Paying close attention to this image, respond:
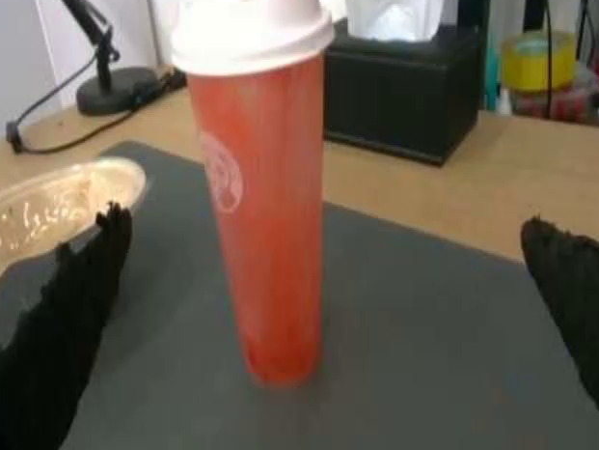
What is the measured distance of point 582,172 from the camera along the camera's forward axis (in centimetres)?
48.8

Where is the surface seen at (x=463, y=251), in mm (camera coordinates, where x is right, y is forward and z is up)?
(140, 406, -17)

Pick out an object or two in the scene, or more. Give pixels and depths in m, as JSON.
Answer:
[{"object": "cup", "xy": [268, 196], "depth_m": 0.255}]

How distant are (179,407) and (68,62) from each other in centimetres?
101.0

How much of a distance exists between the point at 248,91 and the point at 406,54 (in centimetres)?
33.0

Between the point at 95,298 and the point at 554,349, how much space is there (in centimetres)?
30.9

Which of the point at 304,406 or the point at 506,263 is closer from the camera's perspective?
the point at 304,406

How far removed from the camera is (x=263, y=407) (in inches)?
12.17

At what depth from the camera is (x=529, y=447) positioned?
27.1 centimetres

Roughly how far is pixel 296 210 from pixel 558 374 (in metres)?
0.189

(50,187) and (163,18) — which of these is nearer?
(50,187)

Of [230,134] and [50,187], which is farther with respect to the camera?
[50,187]

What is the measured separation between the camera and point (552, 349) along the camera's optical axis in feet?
1.046

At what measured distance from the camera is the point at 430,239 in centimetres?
42.6

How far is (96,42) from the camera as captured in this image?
31.10 inches

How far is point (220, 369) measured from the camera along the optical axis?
33.8cm

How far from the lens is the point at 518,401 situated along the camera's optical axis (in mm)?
293

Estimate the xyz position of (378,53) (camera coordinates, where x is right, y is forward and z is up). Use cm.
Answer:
(8.7, 52.7, 14.4)
